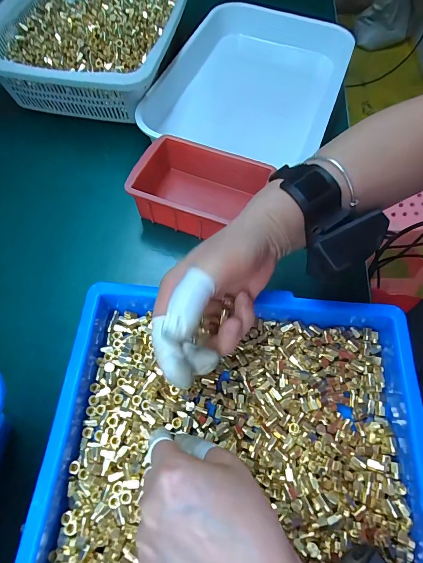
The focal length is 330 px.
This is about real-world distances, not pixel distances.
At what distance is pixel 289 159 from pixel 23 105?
0.56 metres

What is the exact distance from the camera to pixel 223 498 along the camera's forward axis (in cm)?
20.0

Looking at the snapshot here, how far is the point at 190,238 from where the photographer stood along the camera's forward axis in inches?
15.16

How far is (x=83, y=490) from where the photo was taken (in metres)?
0.26

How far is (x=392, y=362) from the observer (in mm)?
305

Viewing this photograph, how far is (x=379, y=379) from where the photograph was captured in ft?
0.99

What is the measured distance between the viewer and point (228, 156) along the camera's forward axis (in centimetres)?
37.7

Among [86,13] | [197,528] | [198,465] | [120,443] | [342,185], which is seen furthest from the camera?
[86,13]

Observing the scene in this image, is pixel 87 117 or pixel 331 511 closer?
pixel 331 511

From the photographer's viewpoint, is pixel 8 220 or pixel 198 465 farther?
pixel 8 220

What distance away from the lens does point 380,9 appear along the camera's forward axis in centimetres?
180.3

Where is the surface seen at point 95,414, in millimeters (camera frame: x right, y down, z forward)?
(-99, 114, 292)

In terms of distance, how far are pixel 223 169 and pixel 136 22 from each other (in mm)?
246

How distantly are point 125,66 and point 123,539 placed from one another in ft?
1.65

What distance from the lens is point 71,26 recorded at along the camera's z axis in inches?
16.76

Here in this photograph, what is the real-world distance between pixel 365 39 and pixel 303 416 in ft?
7.32

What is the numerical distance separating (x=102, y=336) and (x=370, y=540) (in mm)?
269

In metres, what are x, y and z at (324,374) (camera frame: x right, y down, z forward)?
(0.105, 0.086, 0.310)

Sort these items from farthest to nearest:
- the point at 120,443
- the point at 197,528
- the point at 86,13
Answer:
the point at 86,13 > the point at 120,443 > the point at 197,528

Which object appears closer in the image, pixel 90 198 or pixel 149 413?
pixel 149 413

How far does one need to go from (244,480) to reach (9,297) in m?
0.42

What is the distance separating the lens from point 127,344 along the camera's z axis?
12.45 inches

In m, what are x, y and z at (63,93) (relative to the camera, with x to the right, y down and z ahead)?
(-0.190, -0.243, 0.425)
